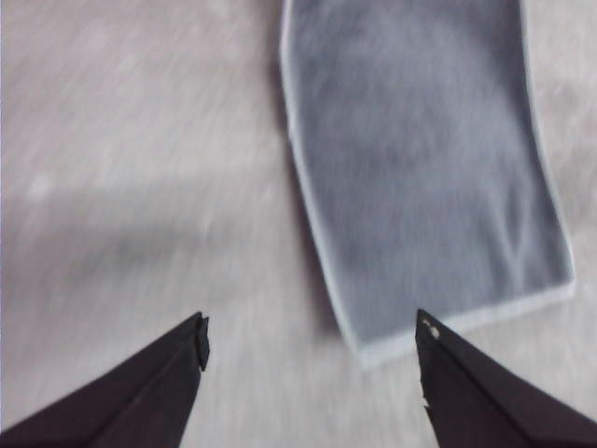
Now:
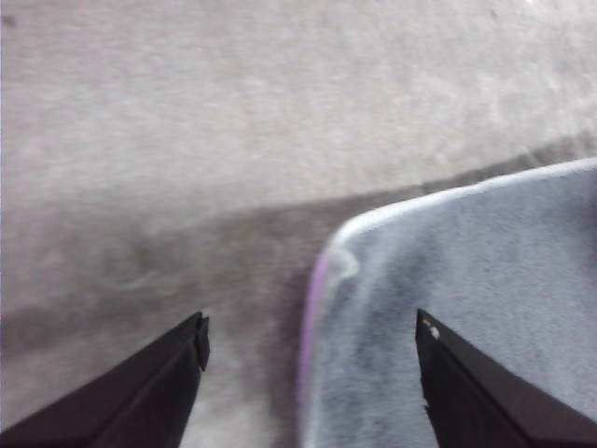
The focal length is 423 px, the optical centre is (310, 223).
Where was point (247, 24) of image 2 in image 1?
out of view
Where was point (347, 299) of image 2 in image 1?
[315, 23]
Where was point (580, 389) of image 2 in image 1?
[470, 134]
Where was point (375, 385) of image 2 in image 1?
[327, 69]
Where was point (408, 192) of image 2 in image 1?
out of view
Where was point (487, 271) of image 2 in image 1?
[407, 44]
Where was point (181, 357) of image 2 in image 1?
on the gripper
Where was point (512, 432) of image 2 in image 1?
on the gripper
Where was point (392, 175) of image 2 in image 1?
out of view
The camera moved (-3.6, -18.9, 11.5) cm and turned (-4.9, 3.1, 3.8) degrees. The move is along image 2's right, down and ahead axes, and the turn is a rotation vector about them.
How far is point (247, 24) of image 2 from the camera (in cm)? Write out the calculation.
Match in image 1: out of view, so can't triangulate
Estimated depth ≈ 16.1 cm
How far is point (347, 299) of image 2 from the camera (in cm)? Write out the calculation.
Match in image 1: (315, 23)
Lens distortion: small
Without the rotation = (315, 23) rotated by (4.9, -3.1, -3.8) degrees = (277, -23)
Shift in y = -23 − 299 = -322 px
Pixels from centre = -23 − 223 = -246 px
Depth = (focal length × move down − pixels from centre × move ahead) ÷ shift = (423 × (-18.9) − (-246) × 11.5) ÷ (-322) = (-7994.7 − (-2829)) ÷ (-322) = -5165.7 ÷ (-322) = 16.0 cm
